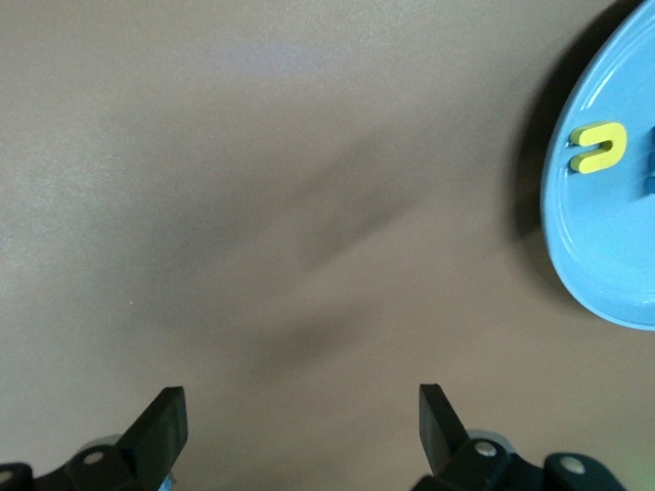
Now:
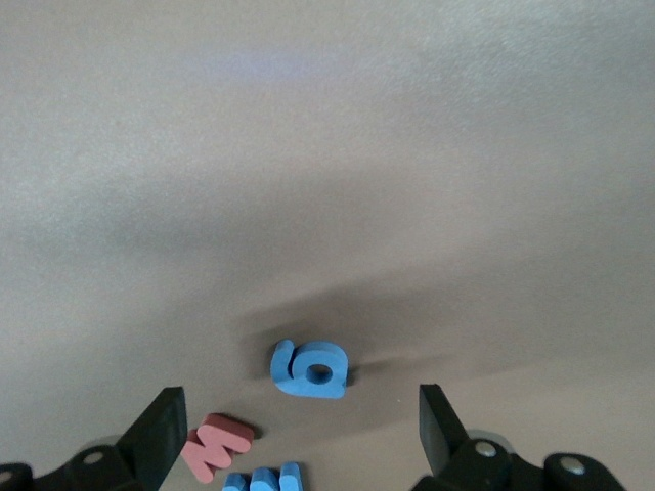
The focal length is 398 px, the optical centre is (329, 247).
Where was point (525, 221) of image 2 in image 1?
[226, 388]
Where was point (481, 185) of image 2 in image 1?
[192, 379]
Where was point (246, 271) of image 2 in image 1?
[82, 447]
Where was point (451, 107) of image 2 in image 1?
[154, 350]
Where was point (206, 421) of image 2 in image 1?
out of view
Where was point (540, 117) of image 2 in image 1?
[206, 342]
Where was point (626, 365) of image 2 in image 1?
[326, 437]
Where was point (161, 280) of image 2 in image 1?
[34, 463]
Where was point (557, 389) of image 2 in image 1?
[293, 456]
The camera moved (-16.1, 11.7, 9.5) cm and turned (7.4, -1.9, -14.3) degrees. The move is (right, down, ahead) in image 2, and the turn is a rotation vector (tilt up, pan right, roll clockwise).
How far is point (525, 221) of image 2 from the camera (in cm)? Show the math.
Same point in image 1: (226, 388)
Lens distortion: small
With the camera's turn undone = (226, 388) rotated by (-7.4, 1.9, 14.3) degrees = (196, 416)
Shift in x = 196 − 525 = -329 px
Pixels from centre = 196 − 329 = -133 px
Depth = (focal length × move right − pixels from centre × move ahead) / shift = (398 × (-16.1) − (-133) × 9.5) / (-329) = (-6407.8 − (-1263.5)) / (-329) = -5144.3 / (-329) = 15.6 cm
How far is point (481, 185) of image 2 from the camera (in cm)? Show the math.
Same point in image 1: (192, 379)
Lens distortion: small
With the camera's turn undone = (192, 379) rotated by (-7.4, 1.9, 14.3) degrees = (165, 398)
Shift in x = 165 − 481 = -316 px
Pixels from centre = 165 − 329 = -164 px
Depth = (focal length × move right − pixels from centre × move ahead) / shift = (398 × (-16.1) − (-164) × 9.5) / (-316) = (-6407.8 − (-1558)) / (-316) = -4849.8 / (-316) = 15.3 cm
